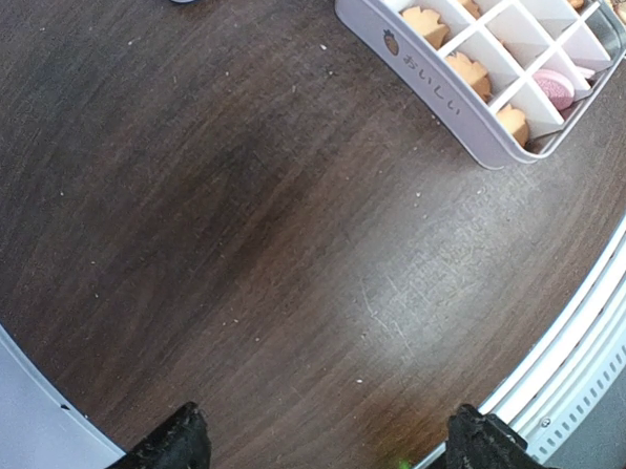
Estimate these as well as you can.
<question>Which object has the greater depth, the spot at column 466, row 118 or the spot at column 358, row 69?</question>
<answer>Looks like the spot at column 358, row 69.</answer>
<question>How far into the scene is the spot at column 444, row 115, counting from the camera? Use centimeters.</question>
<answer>I'd say 22.5 centimeters.</answer>
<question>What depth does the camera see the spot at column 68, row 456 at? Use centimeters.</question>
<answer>Maybe 22.4 centimeters.</answer>
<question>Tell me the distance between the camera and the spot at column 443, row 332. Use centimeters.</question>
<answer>The depth is 24.6 centimeters.</answer>
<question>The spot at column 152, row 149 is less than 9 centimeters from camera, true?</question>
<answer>no</answer>
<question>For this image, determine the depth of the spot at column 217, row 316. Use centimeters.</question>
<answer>About 24.2 centimeters from the camera.</answer>
